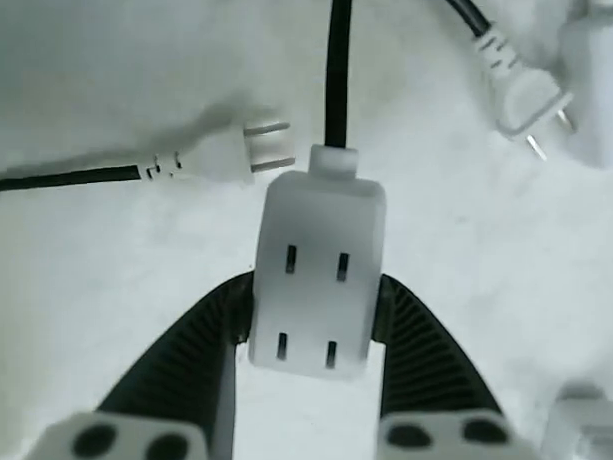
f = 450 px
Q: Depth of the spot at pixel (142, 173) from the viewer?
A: 16.7 cm
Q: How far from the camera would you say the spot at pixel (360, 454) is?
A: 23.1 cm
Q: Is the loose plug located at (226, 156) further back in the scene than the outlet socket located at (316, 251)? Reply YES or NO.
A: YES
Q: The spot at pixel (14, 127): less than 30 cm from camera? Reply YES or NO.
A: YES
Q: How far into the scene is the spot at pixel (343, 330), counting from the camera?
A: 11.4 cm
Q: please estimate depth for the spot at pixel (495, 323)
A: 21.1 cm
